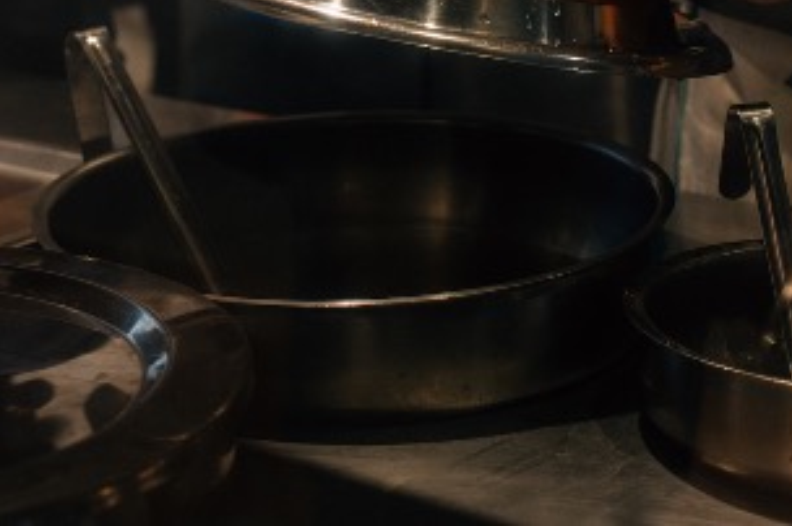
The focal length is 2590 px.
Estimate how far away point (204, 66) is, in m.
1.621
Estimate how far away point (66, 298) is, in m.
1.093
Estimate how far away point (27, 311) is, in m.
1.097
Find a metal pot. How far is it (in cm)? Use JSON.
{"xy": [392, 253], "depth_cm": 125.0}
